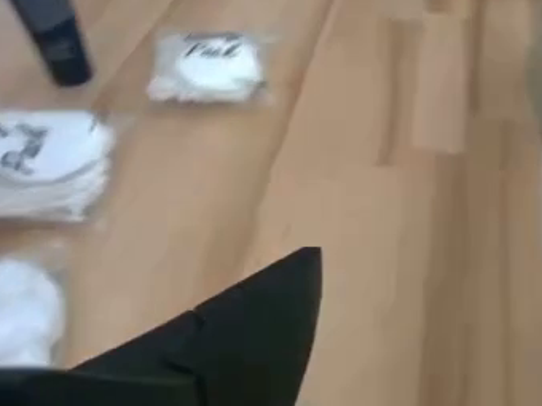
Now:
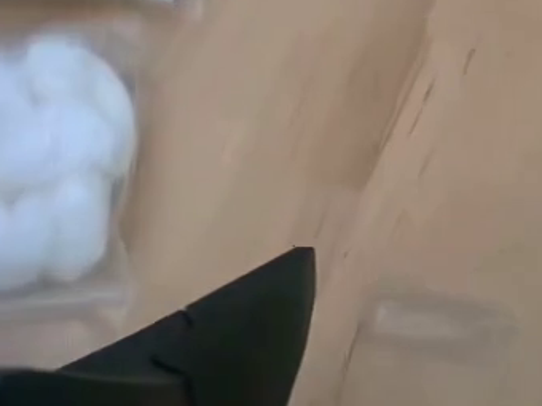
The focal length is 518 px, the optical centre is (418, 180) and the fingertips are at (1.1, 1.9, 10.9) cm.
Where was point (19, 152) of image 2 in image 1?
out of view
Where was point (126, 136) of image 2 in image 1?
[59, 315]
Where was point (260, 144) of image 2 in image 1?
[149, 308]
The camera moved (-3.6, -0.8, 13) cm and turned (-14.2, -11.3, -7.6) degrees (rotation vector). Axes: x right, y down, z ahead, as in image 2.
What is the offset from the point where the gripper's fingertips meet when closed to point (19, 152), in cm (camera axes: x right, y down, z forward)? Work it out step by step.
Same point in image 1: out of view, so can't triangulate
Depth by eye ≈ 14.0 cm
Right of the camera = (x - centre x) * depth / focal length = (19 - 418) * 14.0 / 518 = -10.8 cm
Down from the camera = (y - centre y) * depth / focal length = (152 - 180) * 14.0 / 518 = -0.8 cm
Offset = (right, down, depth) - fingertips = (-10.8, -0.8, 14.0) - (1.1, 1.9, 10.9) = (-11.9, -2.7, 3.1) cm
If I closed now, would that point be between the fingertips? no
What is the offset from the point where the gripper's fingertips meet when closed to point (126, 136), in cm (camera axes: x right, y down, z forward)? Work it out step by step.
Same point in image 1: (59, 315)
Lens distortion: small
Without the rotation = (59, 315) rotated by (14.2, 11.3, 7.6) degrees = (195, 141)
Disparity in x = 195 - 126 = 69 px
Pixels from centre = 195 - 418 = -223 px
Depth = (focal length * move right - pixels from centre * move ahead) / disparity = (518 * (-3.6) - (-223) * 13) / 69 = (-1864.8 - (-2899)) / 69 = 1034.2 / 69 = 15.0 cm
Right of the camera = (x - centre x) * depth / focal length = (126 - 418) * 15.0 / 518 = -8.5 cm
Down from the camera = (y - centre y) * depth / focal length = (136 - 180) * 15.0 / 518 = -1.3 cm
Offset = (right, down, depth) - fingertips = (-8.5, -1.3, 15.0) - (1.1, 1.9, 10.9) = (-9.6, -3.2, 4.1) cm
If I closed now, would that point be between the fingertips? no
